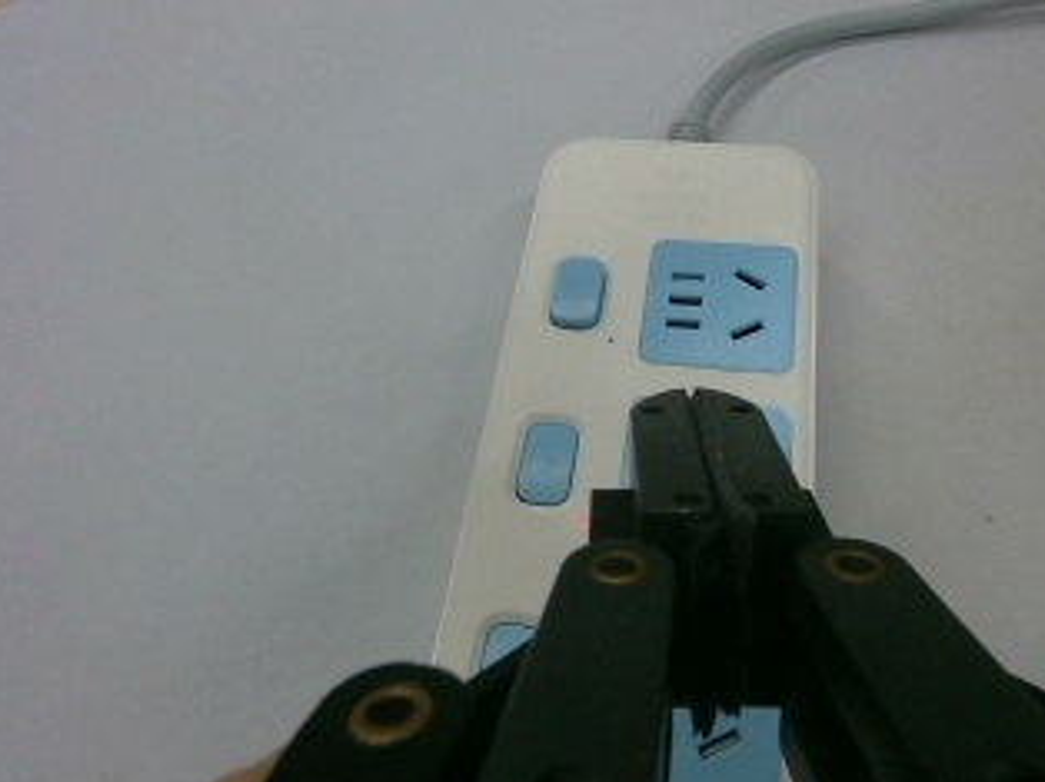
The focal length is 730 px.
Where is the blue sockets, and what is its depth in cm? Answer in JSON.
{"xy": [720, 307], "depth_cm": 16.5}
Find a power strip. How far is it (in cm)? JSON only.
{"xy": [660, 351], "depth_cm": 16.1}
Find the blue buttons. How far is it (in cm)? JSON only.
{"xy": [574, 297], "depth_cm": 16.8}
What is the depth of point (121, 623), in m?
0.172
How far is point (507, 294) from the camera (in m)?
0.207
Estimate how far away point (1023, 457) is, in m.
0.176
